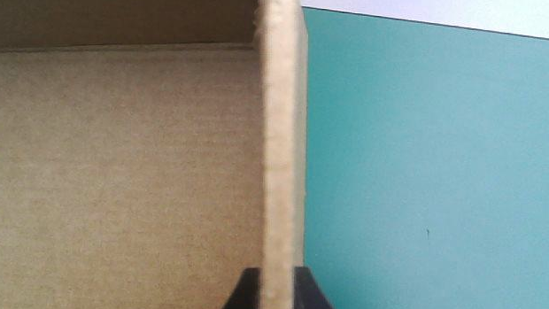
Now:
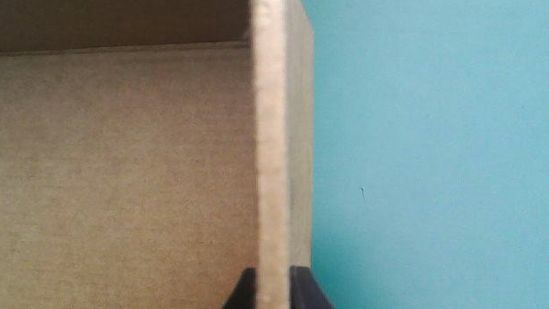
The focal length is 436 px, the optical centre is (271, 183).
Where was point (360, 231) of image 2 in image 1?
[415, 271]
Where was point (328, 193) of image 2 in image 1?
[386, 228]
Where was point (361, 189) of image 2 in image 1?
[421, 230]
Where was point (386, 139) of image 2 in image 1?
[454, 183]
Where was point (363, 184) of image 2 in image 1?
[424, 225]
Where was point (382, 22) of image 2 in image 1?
[465, 67]
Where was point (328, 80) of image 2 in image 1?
[402, 116]
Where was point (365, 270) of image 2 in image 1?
out of view
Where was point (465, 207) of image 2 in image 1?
[528, 266]
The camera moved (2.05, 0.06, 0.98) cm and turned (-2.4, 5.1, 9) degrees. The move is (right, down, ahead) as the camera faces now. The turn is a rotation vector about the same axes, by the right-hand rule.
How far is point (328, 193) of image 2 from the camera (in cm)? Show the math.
Same point in image 1: (386, 228)
Lens distortion: small
With the camera's turn undone = (386, 228) rotated by (2.4, -5.1, -9) degrees = (349, 194)
Parallax in x = 349 − 328 = 21 px
Pixels from centre = 349 − 271 = 78 px
Depth = (focal length × move right − pixels from centre × move ahead) / parallax = (436 × 2.05 − 78 × 0.98) / 21 = (893.8 − 76.44) / 21 = 817.36 / 21 = 38.9 cm
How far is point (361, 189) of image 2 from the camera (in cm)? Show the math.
Same point in image 1: (421, 230)
Lens distortion: small
With the camera's turn undone = (421, 230) rotated by (2.4, -5.1, -9) degrees = (382, 190)
Parallax in x = 382 − 361 = 21 px
Pixels from centre = 382 − 271 = 111 px
Depth = (focal length × move right − pixels from centre × move ahead) / parallax = (436 × 2.05 − 111 × 0.98) / 21 = (893.8 − 108.78) / 21 = 785.02 / 21 = 37.4 cm
